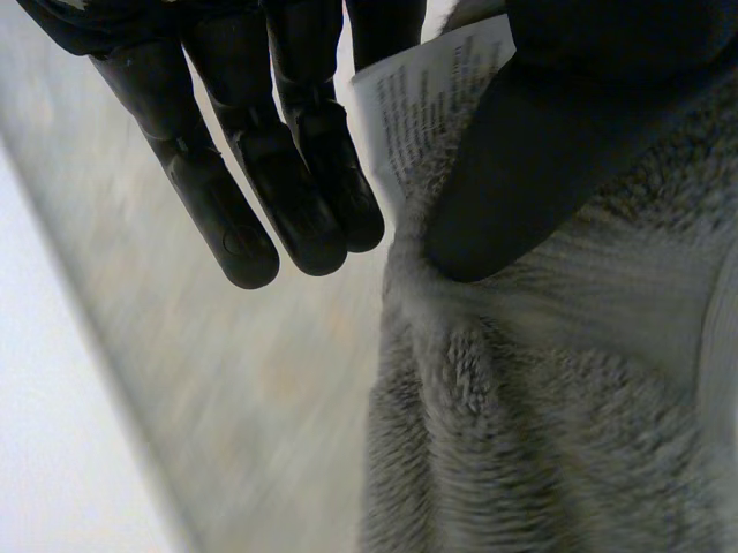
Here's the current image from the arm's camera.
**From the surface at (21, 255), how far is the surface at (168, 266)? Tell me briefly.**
6.5 inches

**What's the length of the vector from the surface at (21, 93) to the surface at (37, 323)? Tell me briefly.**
That's roughly 13.2 inches.

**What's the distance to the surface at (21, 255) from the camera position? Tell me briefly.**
Close to 20.7 inches.

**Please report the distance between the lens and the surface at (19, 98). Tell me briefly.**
Around 23.7 inches.

